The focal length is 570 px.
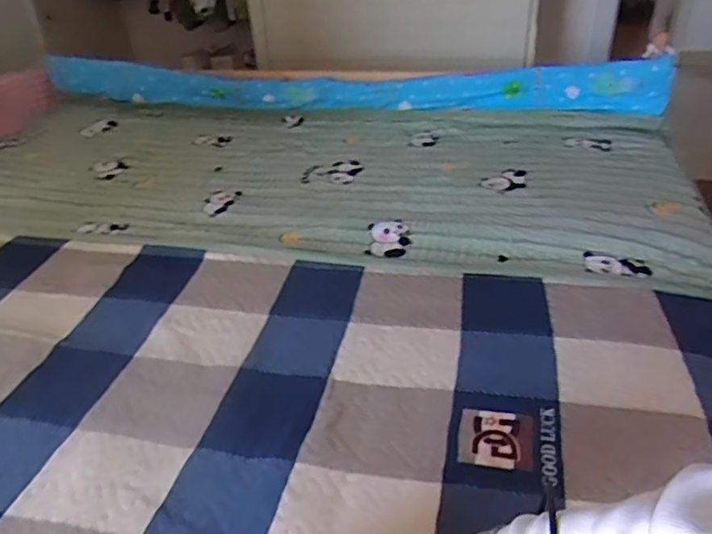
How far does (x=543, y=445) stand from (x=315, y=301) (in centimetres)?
45.5

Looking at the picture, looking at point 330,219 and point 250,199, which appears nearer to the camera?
point 330,219

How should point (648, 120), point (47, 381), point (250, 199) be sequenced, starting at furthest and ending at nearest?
point (648, 120), point (250, 199), point (47, 381)

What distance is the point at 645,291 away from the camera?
983mm

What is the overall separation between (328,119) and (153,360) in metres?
1.03

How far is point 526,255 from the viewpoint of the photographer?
1104 millimetres

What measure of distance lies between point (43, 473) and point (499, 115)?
139.1 cm

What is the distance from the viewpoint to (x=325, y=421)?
78.6cm

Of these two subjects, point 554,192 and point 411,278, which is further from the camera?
point 554,192

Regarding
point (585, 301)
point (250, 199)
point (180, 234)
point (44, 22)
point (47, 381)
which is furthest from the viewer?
point (44, 22)

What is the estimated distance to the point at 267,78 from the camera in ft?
5.61

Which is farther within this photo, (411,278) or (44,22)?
(44,22)

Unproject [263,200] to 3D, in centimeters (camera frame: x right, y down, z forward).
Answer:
(-22.4, -16.2, 137.7)

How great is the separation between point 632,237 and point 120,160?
132.7 cm

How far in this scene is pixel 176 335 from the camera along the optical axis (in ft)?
3.15

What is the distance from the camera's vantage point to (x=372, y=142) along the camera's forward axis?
1585mm

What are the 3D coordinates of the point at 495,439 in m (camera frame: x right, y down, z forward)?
(0.182, 0.226, 0.746)

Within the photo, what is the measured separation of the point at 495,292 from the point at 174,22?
1.94 metres

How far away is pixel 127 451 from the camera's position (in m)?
0.76

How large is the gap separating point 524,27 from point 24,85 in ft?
5.69

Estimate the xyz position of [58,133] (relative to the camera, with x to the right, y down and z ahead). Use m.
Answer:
(-0.932, -0.419, 1.772)

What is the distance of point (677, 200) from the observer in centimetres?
116.8

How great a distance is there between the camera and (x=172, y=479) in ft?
2.37
